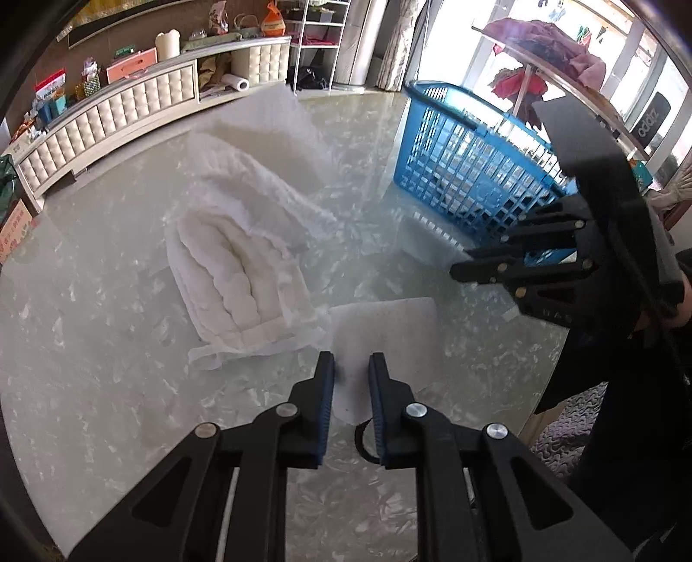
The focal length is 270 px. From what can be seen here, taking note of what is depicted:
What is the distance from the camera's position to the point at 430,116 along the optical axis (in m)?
0.207

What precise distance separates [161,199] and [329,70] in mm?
1825

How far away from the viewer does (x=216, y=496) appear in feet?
0.156

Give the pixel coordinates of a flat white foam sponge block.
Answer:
[381,342]

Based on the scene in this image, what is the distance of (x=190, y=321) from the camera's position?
0.599ft

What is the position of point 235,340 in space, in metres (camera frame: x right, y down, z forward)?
(-0.077, 0.034, 0.167)

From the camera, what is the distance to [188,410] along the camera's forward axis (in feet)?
0.494

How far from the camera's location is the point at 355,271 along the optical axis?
236mm

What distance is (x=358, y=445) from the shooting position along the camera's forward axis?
0.164m

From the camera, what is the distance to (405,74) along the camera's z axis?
5.102ft

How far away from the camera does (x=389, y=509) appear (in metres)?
0.142

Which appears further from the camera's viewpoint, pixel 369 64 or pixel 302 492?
pixel 369 64

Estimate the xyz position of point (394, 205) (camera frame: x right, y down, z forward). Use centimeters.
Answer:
(5.2, -9.8, 29.2)

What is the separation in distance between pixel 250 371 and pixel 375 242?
0.165m

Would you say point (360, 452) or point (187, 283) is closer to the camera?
point (360, 452)

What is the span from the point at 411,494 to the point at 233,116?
0.302m

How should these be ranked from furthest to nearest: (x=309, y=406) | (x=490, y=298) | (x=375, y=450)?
(x=490, y=298), (x=375, y=450), (x=309, y=406)

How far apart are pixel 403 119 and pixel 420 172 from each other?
268mm
